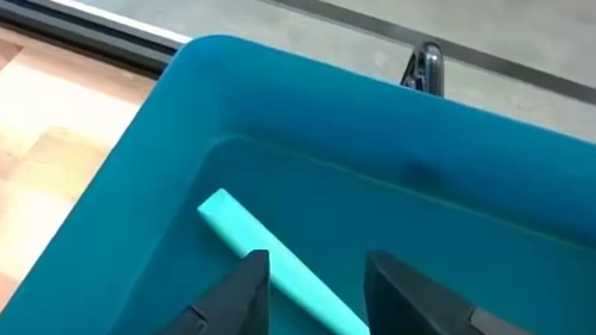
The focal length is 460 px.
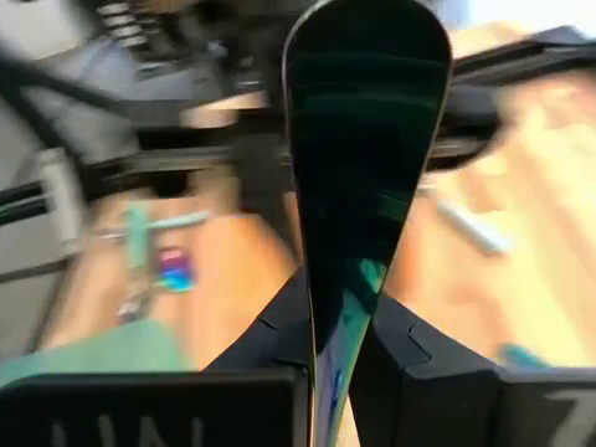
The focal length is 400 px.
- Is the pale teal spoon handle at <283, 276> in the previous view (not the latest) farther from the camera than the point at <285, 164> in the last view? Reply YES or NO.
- YES
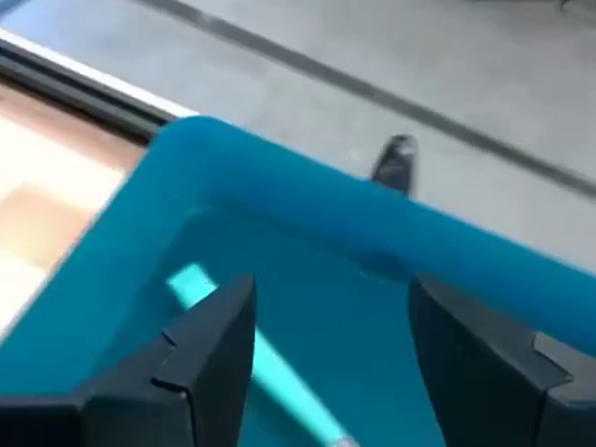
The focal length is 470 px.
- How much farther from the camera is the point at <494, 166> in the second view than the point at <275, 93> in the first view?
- 223mm
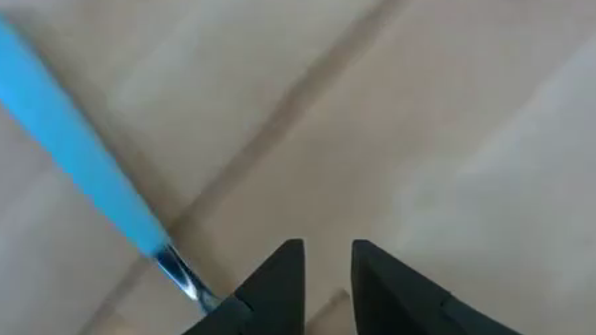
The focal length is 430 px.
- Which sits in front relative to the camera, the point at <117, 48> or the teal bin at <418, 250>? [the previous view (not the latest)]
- the teal bin at <418, 250>
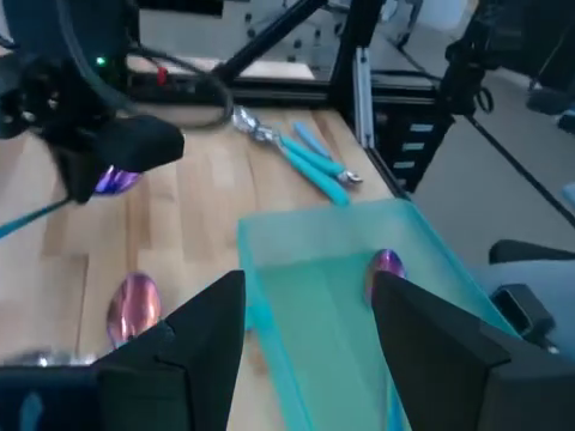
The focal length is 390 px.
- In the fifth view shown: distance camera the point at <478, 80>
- approximately 710mm
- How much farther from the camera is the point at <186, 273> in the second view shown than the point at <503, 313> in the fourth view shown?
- 350mm
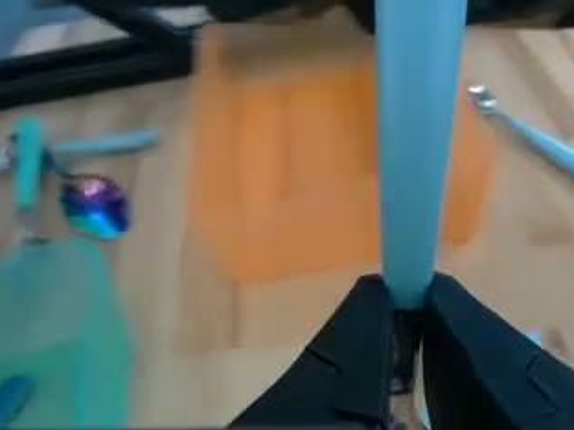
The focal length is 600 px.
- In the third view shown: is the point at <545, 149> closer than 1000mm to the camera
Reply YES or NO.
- NO
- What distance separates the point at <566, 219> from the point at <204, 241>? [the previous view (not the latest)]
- approximately 2313mm
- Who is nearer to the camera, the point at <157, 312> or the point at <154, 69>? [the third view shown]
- the point at <157, 312>
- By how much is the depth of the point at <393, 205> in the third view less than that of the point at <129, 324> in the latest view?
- 152mm
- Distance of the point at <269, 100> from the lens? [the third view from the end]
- approximately 125mm
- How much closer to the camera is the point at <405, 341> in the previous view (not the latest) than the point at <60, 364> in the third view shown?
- 115mm
